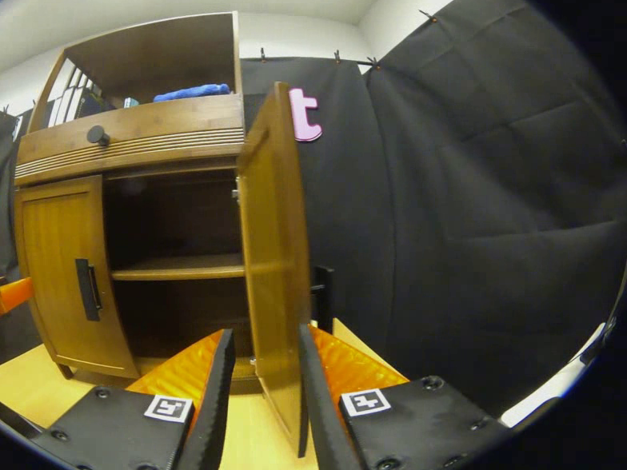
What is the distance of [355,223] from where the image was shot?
1.074 meters

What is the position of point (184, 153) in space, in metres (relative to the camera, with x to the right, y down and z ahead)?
(-0.226, -0.166, 0.393)

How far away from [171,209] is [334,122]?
0.814 meters

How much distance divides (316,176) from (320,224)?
0.225 meters

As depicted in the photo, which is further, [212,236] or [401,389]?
[212,236]

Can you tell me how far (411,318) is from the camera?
3.387 ft

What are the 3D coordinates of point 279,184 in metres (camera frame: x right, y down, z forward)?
(-0.025, -0.043, 0.187)

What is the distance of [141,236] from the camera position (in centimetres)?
64.5

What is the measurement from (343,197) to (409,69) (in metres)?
0.805

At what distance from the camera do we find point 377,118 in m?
1.152

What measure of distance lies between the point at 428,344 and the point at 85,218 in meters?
1.251

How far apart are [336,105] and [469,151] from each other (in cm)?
64.5

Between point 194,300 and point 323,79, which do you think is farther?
point 323,79

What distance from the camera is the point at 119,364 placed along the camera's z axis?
0.380m

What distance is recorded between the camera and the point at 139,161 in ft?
1.199

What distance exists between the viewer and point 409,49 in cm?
87.4

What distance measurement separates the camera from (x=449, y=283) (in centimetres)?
89.7

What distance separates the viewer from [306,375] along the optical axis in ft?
0.301

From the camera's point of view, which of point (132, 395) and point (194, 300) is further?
point (194, 300)

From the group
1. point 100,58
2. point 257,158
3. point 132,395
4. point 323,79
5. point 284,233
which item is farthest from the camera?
point 323,79

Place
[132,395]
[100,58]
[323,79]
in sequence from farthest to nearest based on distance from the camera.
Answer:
[323,79] > [100,58] > [132,395]

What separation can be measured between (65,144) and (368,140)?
1.124 meters

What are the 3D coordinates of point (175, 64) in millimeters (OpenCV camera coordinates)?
(-423, -654, 579)
